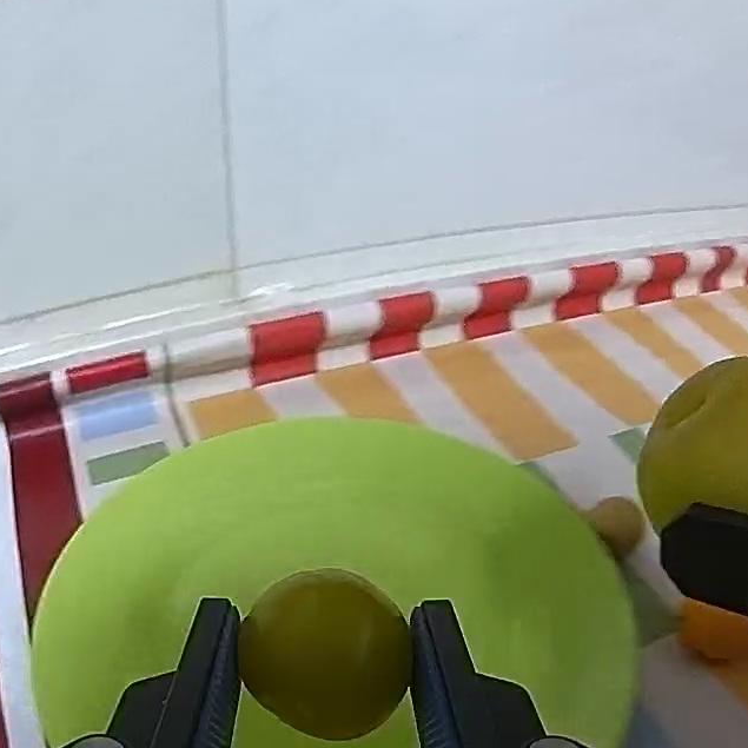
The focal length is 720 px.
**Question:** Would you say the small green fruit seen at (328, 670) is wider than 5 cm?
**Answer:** No

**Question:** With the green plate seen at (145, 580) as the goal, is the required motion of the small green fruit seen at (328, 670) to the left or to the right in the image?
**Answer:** Left

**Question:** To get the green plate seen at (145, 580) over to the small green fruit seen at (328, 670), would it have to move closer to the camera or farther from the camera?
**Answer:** Closer

